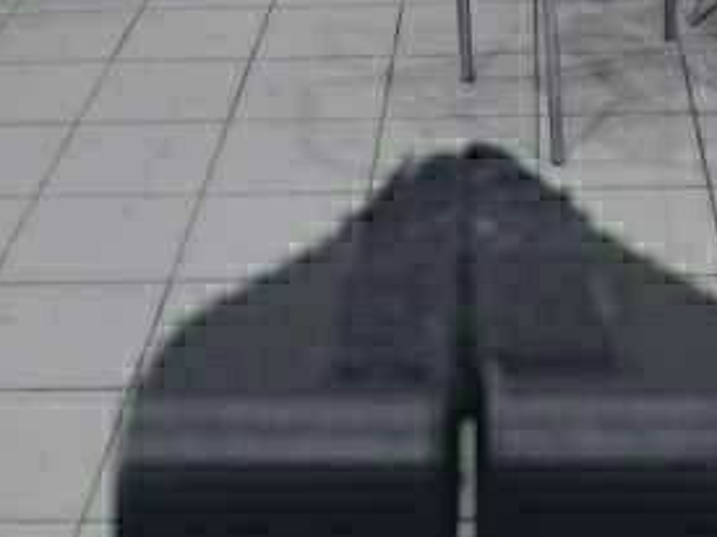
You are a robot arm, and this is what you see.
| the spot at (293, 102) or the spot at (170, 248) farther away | the spot at (293, 102) |
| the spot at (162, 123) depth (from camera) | 2.97 m |
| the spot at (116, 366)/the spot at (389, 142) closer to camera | the spot at (116, 366) |
